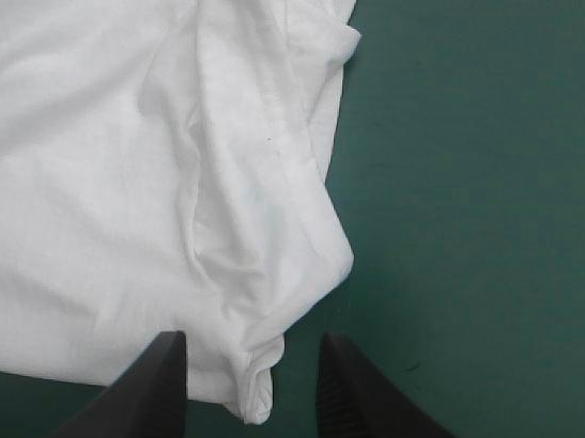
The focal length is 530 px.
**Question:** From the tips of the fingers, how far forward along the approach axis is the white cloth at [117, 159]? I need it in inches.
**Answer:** 7.3 in

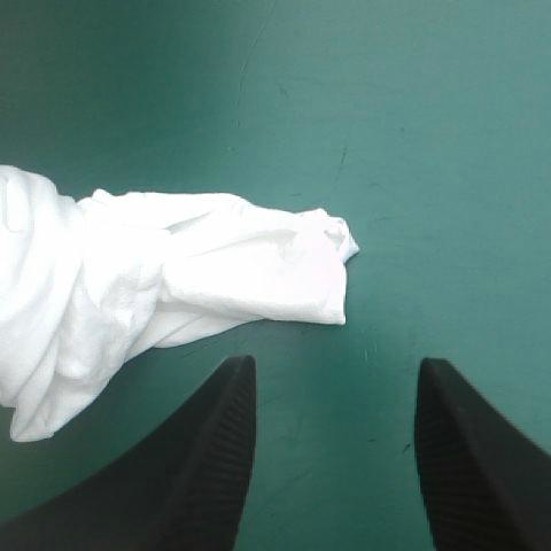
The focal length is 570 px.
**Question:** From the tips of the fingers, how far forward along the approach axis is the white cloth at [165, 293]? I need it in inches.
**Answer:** 7.2 in

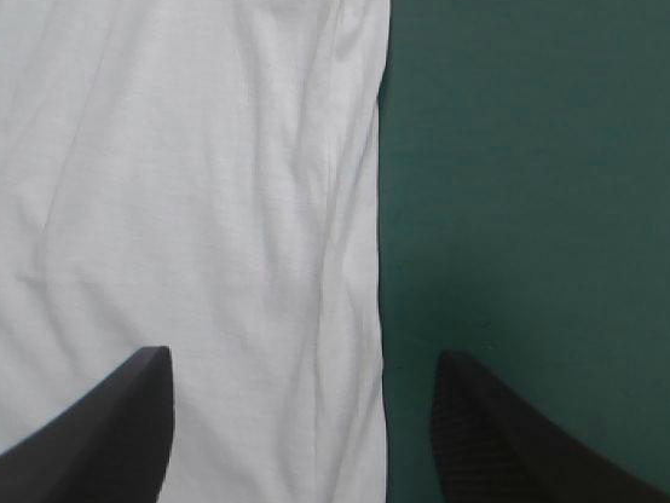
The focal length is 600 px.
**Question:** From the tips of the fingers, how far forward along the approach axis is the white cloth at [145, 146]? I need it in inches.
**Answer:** 8.4 in

